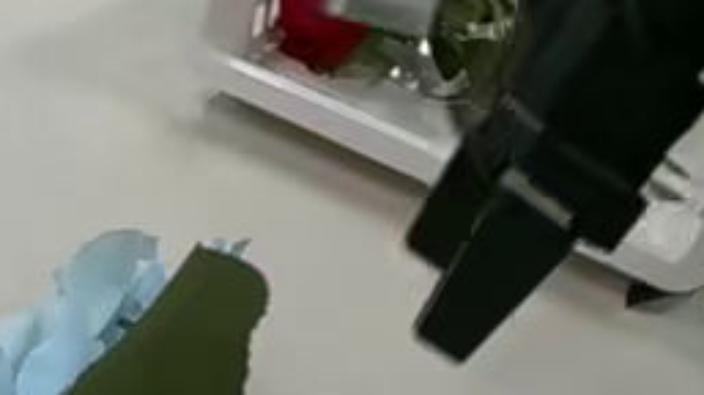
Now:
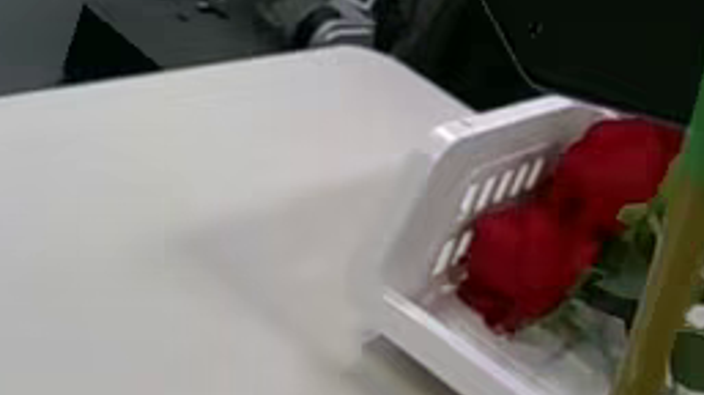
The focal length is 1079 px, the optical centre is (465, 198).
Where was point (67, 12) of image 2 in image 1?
out of view
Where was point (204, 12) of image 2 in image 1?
out of view
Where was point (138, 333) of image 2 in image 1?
[9, 124]
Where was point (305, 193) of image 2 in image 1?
out of view
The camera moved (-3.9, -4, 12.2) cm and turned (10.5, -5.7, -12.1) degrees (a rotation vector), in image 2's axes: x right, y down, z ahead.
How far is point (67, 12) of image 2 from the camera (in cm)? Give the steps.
Match in image 1: out of view, so can't triangulate
Depth by eye ≈ 264.7 cm
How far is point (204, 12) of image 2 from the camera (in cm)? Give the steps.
Match in image 1: out of view, so can't triangulate
Depth by eye ≈ 248.9 cm
